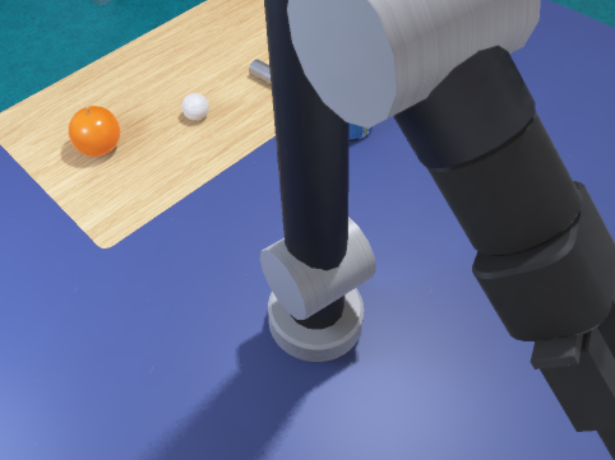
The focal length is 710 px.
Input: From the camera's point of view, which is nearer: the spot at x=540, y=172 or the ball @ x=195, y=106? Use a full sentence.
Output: Weighing the spot at x=540, y=172 against the ball @ x=195, y=106 for camera distance, the nearer is the spot at x=540, y=172.
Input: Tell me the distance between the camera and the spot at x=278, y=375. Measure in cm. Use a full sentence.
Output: The range from the camera to the spot at x=278, y=375 is 78.0cm.
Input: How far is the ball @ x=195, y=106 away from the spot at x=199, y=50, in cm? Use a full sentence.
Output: A straight line from the ball @ x=195, y=106 to the spot at x=199, y=50 would be 17.9cm long.
